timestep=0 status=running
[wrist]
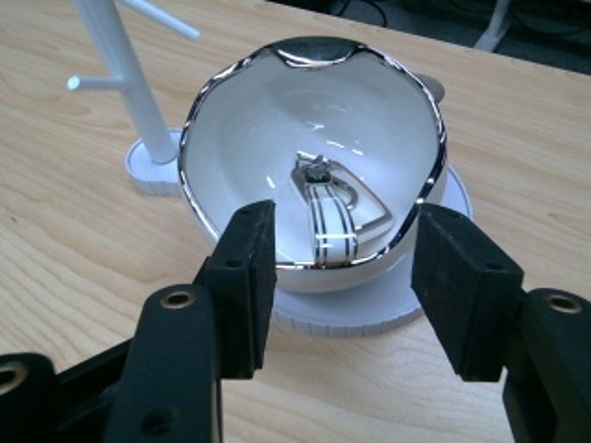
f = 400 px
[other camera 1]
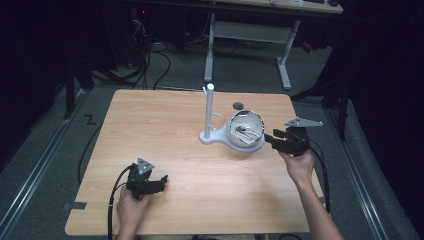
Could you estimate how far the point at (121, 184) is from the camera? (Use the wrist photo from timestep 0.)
316 mm.
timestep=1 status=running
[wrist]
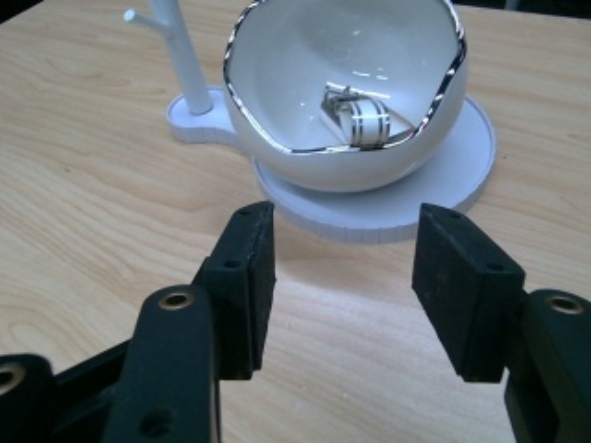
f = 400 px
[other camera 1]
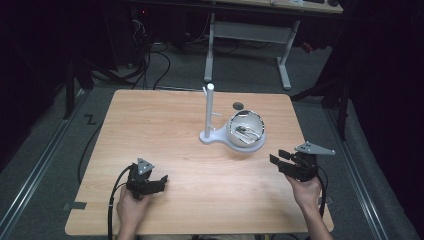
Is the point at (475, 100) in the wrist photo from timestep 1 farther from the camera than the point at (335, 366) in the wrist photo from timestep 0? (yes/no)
Yes.
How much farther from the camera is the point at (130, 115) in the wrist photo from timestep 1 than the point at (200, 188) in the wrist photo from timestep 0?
155 mm.
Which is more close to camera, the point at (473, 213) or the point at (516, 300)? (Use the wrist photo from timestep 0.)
The point at (516, 300).
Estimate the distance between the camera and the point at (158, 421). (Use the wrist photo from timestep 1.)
50 mm.
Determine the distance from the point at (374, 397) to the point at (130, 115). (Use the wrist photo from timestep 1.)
315 mm.
